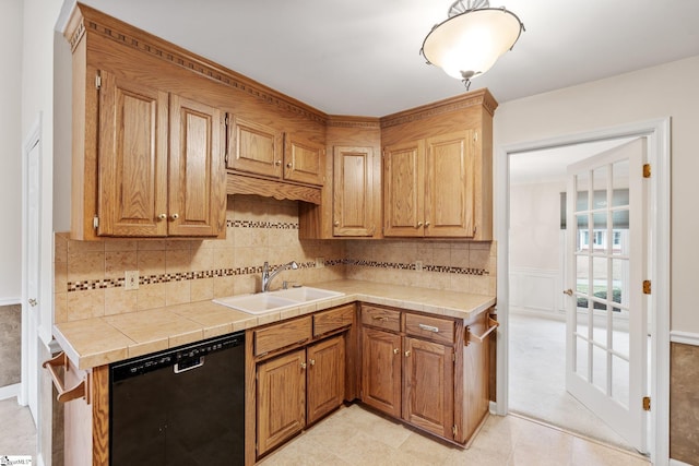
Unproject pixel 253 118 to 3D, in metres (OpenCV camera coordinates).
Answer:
(-0.67, -0.80, 2.25)

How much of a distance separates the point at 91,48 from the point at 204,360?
5.27 ft

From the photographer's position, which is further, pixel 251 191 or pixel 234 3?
pixel 251 191

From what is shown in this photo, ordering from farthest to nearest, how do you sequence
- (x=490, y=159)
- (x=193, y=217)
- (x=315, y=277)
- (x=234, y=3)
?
1. (x=315, y=277)
2. (x=490, y=159)
3. (x=193, y=217)
4. (x=234, y=3)

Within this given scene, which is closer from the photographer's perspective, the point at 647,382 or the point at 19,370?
the point at 647,382

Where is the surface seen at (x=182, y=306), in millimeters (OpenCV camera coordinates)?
(-1090, 479, 2104)

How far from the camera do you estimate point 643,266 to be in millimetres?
2070

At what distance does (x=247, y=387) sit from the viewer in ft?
5.98

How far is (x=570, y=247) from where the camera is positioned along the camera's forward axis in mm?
2734

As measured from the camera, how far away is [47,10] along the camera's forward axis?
178 cm

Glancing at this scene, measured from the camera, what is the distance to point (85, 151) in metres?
1.52

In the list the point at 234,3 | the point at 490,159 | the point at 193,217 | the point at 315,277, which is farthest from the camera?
the point at 315,277

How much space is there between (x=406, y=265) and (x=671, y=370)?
1.87 metres

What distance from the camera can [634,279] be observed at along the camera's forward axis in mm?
2146

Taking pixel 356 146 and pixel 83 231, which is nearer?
pixel 83 231

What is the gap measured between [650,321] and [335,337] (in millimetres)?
2078

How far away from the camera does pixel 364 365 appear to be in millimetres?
2521

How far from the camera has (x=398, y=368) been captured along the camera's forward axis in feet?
7.68

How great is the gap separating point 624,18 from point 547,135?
0.89 m

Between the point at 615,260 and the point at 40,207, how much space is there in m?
3.76

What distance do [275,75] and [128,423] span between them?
80.9 inches

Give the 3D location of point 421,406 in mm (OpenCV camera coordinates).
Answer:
(498, 1209, 2236)

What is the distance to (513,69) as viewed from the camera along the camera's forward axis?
2.03 m
